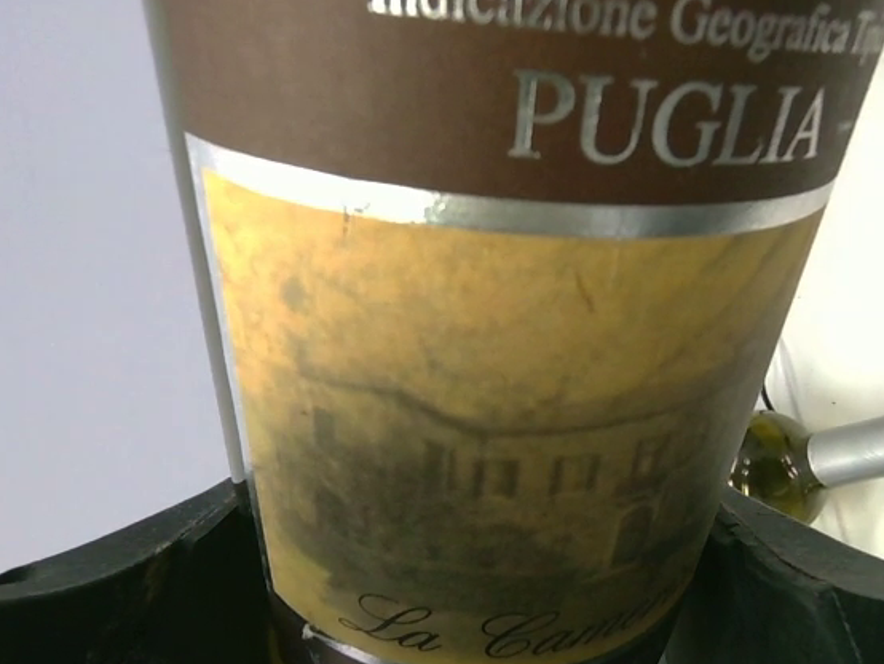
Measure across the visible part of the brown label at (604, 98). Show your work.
True span ≈ 6.4 cm
Edge pixels: (182, 98), (862, 98)
Apparent span = 862 − 182 = 680 px
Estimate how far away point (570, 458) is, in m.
0.06
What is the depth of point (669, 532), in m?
0.08
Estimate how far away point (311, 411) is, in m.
0.06
